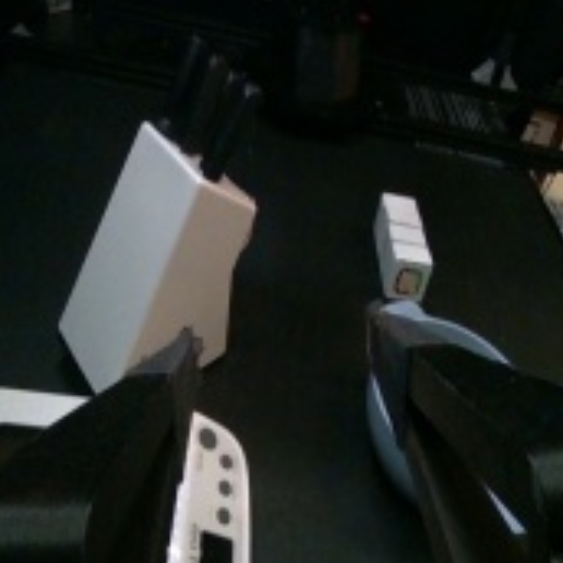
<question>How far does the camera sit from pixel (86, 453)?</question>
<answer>3.3 inches</answer>
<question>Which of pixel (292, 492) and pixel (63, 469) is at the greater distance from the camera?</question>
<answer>pixel (292, 492)</answer>
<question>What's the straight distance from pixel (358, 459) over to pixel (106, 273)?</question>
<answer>8.3 inches</answer>
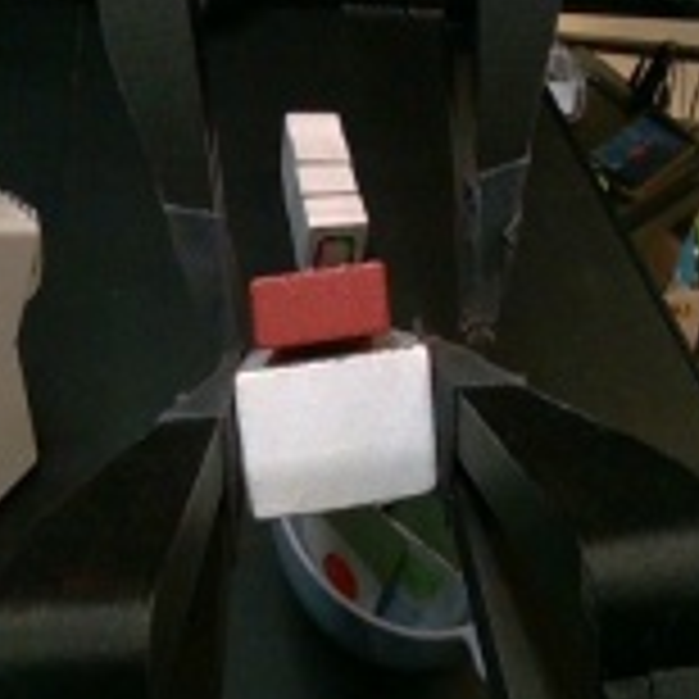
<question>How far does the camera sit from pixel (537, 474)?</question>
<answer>3.6 inches</answer>
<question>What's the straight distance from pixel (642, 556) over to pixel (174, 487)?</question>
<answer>2.2 inches</answer>
